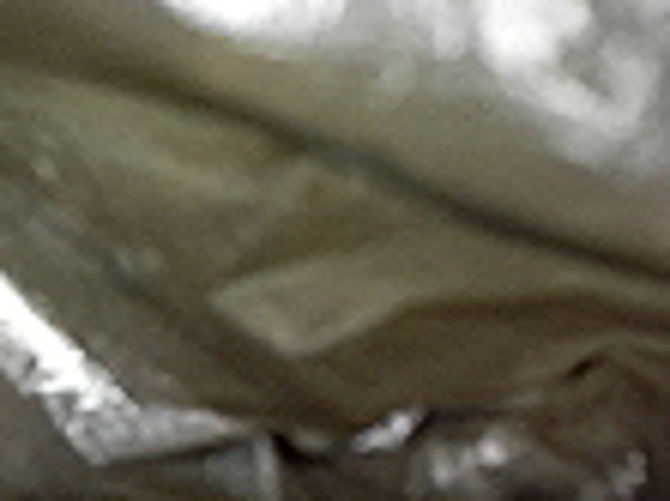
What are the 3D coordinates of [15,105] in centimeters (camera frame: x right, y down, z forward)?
(-8.7, -4.0, 15.1)

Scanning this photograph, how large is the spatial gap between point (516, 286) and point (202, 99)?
103 millimetres

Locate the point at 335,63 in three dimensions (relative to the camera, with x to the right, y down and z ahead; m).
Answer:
(0.000, -0.067, 0.195)

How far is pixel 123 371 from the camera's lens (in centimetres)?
16.8

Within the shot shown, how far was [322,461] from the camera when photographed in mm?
174

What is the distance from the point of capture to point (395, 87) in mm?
193

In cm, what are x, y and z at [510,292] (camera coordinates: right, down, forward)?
(4.9, 1.2, 15.2)

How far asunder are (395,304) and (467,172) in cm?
5.1

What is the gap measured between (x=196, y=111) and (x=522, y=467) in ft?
0.477

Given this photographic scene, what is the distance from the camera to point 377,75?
0.637ft

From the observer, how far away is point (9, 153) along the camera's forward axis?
0.510ft

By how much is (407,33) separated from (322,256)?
3.92 inches

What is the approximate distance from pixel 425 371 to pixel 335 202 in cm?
5.5

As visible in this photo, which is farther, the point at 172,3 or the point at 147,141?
the point at 172,3

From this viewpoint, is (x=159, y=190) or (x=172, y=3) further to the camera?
(x=172, y=3)

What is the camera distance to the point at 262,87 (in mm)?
168

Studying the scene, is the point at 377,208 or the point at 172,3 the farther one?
the point at 172,3

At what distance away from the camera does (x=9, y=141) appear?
0.154 m

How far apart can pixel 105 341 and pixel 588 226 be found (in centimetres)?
14.6

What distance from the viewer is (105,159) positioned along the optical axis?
0.153 meters

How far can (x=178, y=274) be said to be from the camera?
0.159 metres
